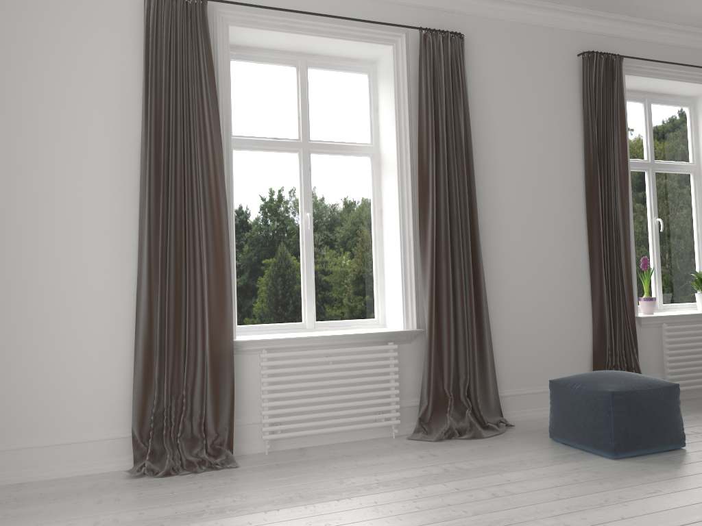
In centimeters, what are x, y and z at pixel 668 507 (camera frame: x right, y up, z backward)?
(132, -102, -253)

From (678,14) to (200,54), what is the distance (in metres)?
3.71

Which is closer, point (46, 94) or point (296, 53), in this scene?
point (46, 94)

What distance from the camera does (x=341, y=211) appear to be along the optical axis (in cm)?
430

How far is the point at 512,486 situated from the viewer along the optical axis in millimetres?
2853

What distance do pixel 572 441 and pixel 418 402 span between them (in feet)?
3.27

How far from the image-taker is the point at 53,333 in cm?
328

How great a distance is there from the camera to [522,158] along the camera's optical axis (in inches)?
175

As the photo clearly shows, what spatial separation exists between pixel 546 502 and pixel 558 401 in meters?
1.01

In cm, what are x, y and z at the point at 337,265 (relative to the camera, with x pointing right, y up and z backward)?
(-9, -2, -426)

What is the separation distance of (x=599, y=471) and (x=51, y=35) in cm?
372

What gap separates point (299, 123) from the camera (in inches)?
166

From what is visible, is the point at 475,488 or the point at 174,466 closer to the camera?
the point at 475,488

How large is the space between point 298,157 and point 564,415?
7.75ft

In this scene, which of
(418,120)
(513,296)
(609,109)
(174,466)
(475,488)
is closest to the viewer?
(475,488)

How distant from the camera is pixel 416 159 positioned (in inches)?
163

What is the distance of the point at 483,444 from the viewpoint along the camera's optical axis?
12.0 feet

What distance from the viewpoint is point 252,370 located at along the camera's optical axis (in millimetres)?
3653

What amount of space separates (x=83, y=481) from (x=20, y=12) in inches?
100

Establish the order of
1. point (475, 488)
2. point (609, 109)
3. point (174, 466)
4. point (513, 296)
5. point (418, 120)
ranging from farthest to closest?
1. point (609, 109)
2. point (513, 296)
3. point (418, 120)
4. point (174, 466)
5. point (475, 488)

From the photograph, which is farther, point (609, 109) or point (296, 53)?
point (609, 109)

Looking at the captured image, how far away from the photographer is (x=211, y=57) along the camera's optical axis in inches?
141

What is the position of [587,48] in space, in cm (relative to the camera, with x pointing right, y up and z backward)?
(184, 166, -471)
